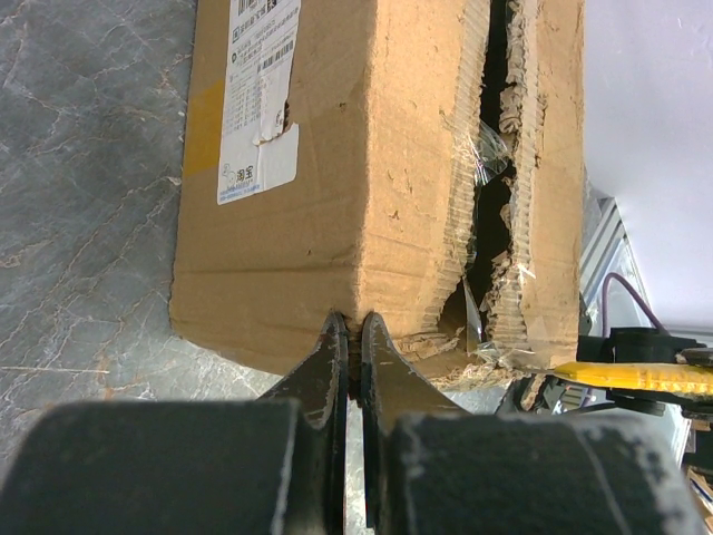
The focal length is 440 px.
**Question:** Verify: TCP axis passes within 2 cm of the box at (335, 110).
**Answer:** No

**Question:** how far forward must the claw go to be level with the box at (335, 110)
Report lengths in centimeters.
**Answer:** About 5.1 cm

